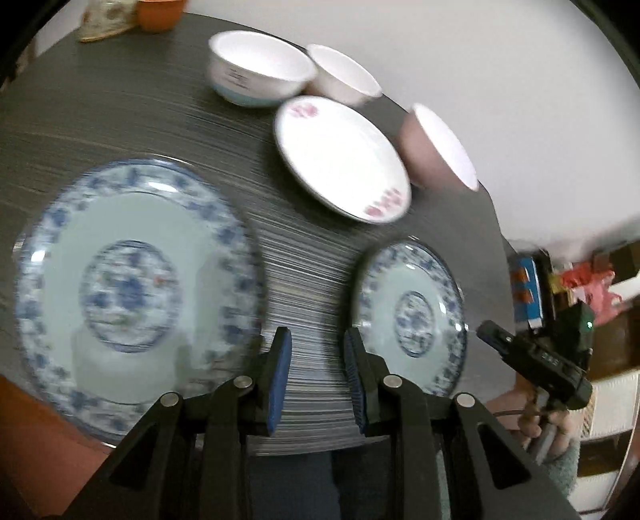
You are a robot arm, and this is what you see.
Where in the image can you see a large blue-patterned plate?
Answer:
<132, 288>
Give the pixel coordinates of the small matching plate.
Answer:
<412, 315>
Find the distance between point <437, 95> and the camera. Reply in plain English.
Answer:
About 376 millimetres.
If you stretched a string from point <489, 149> straight to point <244, 301>, how long would it be? Reply in plain English.
Answer:
approx 666 millimetres
Estimate the distance from the camera to the pink bowl. Reply in plain English.
Answer:
Estimated at 241 millimetres.
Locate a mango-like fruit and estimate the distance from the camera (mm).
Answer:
I can't find the mango-like fruit in this picture.
